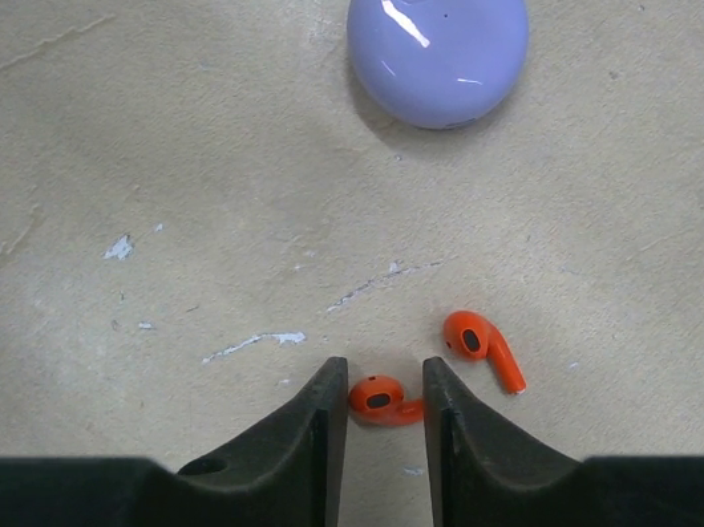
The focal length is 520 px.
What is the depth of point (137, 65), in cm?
14.6
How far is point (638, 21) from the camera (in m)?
0.16
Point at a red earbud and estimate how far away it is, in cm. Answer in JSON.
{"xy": [473, 337], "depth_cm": 14.5}
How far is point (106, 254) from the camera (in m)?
0.15
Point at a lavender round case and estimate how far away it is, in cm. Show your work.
Pixel: (437, 53)
Endpoints: (351, 57), (524, 57)
Size in pixels = 524 - 351 = 173 px
True size: about 4.6 cm
Depth = focal length * true size / size in pixels = 520 * 4.6 / 173 = 13.8 cm
